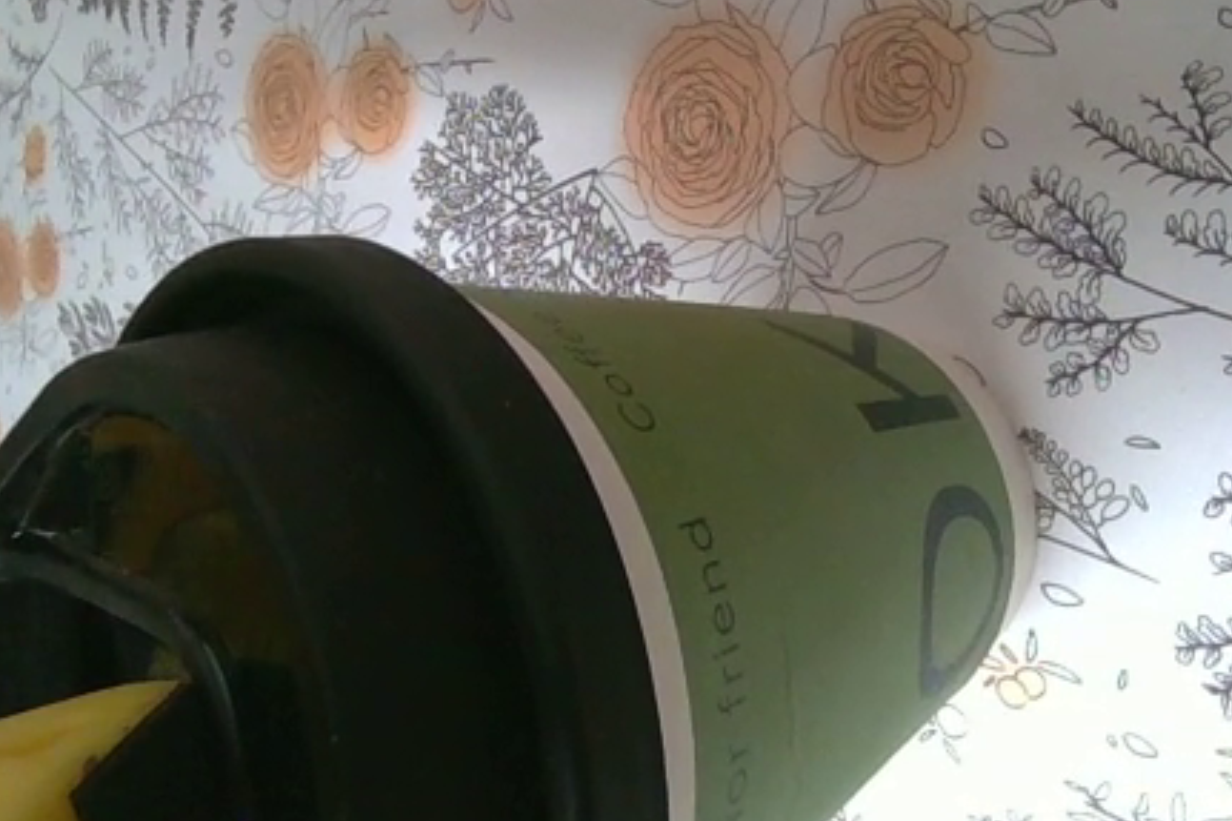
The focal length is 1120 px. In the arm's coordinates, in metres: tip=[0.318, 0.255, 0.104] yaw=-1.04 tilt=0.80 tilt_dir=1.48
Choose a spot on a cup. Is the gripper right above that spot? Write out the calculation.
Cup: pixel (776, 562)
Spot straight below the gripper: (740, 727)
Gap right in the picture: about -0.008 m (as if seen from straight overhead; perspective puts the point's pixel right of the landing spot)
Gap up in the picture: about 0.010 m
Picture right, in the arm's axes = (cos(yaw), sin(yaw)) = (cos(-1.04), sin(-1.04)) = (0.506, -0.862)
Picture up, in the arm's axes = (-sin(yaw), cos(yaw)) = (0.862, 0.506)
Move = gap right * picture right + gap up * picture up = -0.008 * (0.506, -0.862) + 0.010 * (0.862, 0.506) = (0.005, 0.012) m
New position = tip + move = (0.318, 0.255) + (0.005, 0.012) = (0.323, 0.267) m
Length of the move = sqrt(0.005^2 + 0.012^2) = 0.013 m
Lined up (within 0.02 m)? 0.013 < 0.02, so yes
